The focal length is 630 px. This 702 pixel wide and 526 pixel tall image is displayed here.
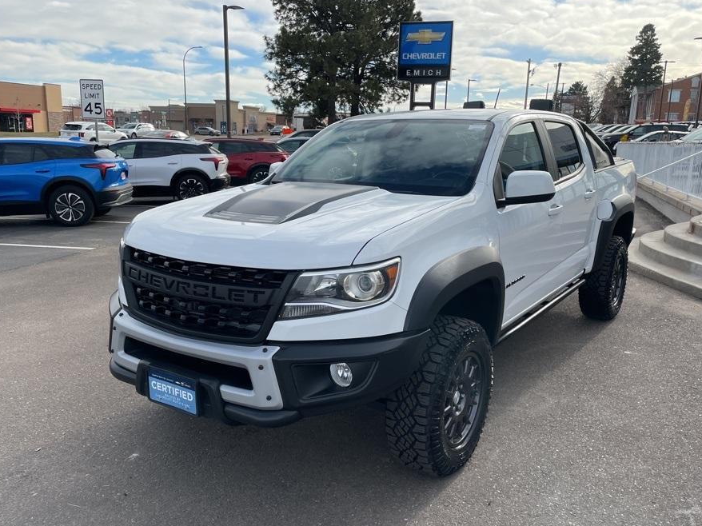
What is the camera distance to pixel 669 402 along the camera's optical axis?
4.02 metres

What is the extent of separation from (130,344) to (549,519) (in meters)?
2.13

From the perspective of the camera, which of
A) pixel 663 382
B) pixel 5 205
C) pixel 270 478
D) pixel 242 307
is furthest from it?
pixel 5 205

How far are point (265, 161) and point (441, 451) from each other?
15.4 m

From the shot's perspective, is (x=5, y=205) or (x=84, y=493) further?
(x=5, y=205)

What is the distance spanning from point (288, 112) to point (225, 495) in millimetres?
33645

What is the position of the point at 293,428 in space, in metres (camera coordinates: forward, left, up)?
(3.69, 0.33, -0.97)

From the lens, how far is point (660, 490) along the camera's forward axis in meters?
3.03

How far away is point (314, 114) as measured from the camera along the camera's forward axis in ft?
117

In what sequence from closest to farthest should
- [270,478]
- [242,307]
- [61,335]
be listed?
[242,307], [270,478], [61,335]

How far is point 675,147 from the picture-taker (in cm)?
1292

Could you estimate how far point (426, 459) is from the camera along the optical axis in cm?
293

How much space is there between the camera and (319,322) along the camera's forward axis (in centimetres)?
260

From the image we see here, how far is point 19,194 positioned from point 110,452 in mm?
9473

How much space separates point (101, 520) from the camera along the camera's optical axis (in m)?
2.82

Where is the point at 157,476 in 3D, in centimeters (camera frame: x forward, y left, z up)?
(318, 97, -107)

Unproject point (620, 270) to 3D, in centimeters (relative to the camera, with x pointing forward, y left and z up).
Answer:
(561, -240, -7)

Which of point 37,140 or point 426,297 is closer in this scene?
point 426,297

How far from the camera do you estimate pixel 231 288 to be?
2.68m

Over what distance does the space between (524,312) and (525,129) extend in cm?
122

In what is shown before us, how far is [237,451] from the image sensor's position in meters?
3.43

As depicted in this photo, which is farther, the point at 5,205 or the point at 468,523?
the point at 5,205

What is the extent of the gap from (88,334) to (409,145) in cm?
324
